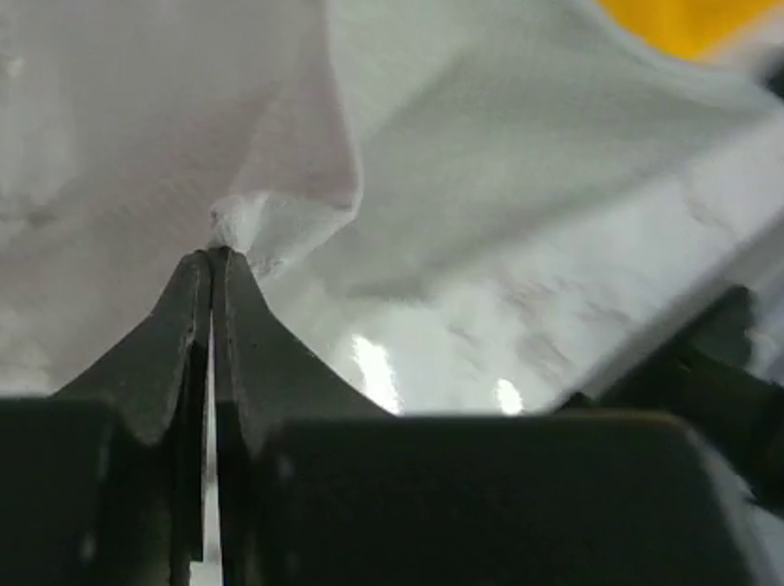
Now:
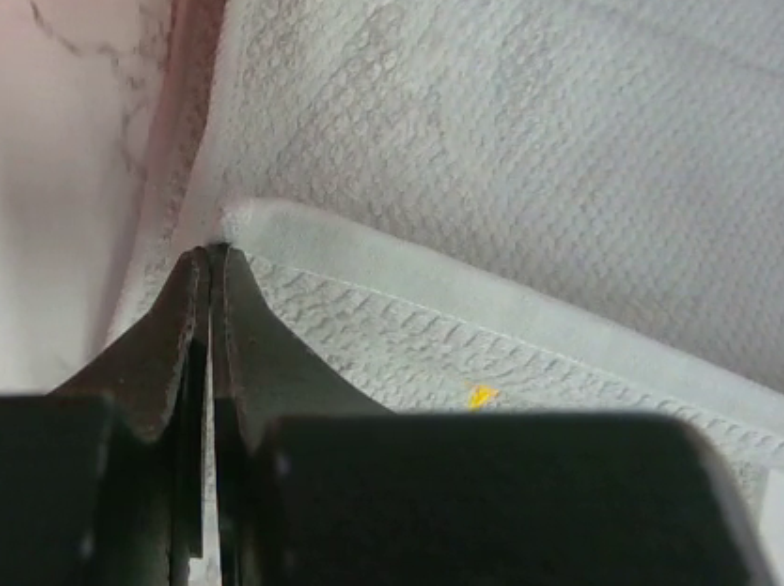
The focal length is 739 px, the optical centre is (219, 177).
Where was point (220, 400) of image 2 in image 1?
on the gripper
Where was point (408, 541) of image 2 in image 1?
on the gripper
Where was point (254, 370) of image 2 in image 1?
on the gripper
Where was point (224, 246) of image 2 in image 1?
on the gripper
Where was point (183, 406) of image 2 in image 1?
on the gripper
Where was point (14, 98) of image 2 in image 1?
out of view
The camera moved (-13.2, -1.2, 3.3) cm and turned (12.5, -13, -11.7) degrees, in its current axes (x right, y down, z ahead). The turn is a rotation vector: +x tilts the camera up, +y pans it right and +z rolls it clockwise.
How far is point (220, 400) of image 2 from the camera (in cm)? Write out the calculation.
Same point in image 1: it moves with the camera, so can't triangulate
Depth by eye ≈ 7.7 cm
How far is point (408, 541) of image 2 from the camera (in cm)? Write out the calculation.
Same point in image 1: it moves with the camera, so can't triangulate
Depth by eye ≈ 3.0 cm
